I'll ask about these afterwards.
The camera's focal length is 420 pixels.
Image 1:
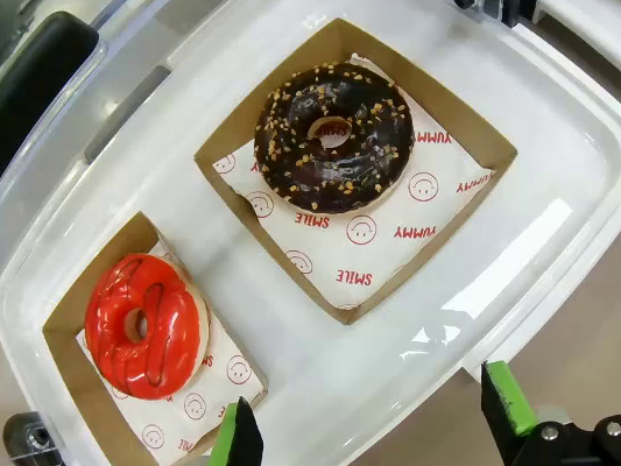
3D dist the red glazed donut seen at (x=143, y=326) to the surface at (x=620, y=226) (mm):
297
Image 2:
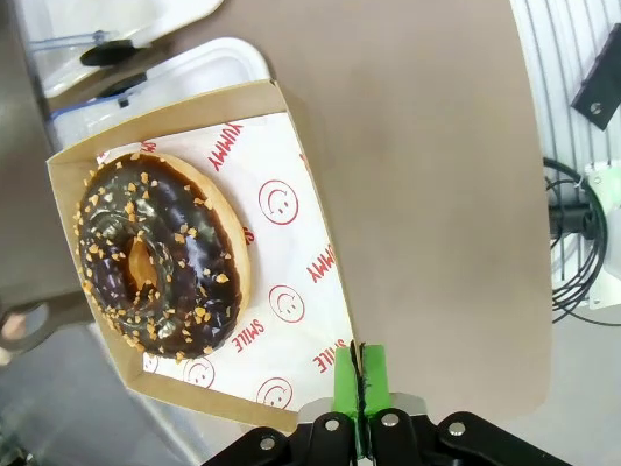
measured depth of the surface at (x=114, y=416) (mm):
2253
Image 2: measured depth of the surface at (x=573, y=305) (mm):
553
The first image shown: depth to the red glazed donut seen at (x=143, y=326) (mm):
256
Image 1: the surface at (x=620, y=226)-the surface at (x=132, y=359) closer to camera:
surface at (x=620, y=226)
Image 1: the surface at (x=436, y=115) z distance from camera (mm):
242
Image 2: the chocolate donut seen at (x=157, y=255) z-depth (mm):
150
